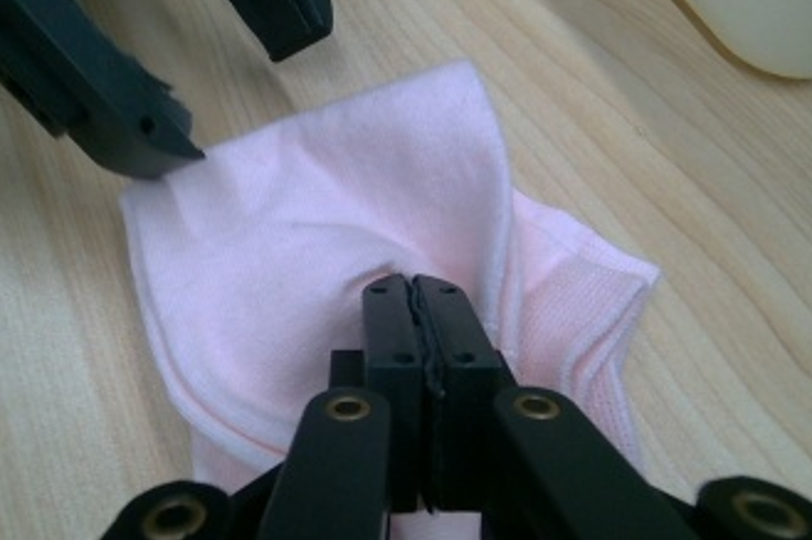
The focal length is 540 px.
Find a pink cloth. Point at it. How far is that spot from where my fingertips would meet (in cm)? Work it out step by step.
Where the fingertips would meet: at (404, 314), depth ≈ 11.2 cm
Pink cloth: at (361, 191), depth ≈ 10.9 cm
Forward = object depth - fingertip depth = 10.9 - 11.2 = -0.3 cm
Right of the fingertips ≈ -0.9 cm
Down from the fingertips ≈ -2.5 cm
Straight-line distance = √(forward² + right² + down²) = √((-0.3)² + (-0.9)² + (-2.5)²) = 2.7 cm
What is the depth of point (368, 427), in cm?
5.7
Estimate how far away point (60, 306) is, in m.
0.115
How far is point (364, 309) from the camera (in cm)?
8.0
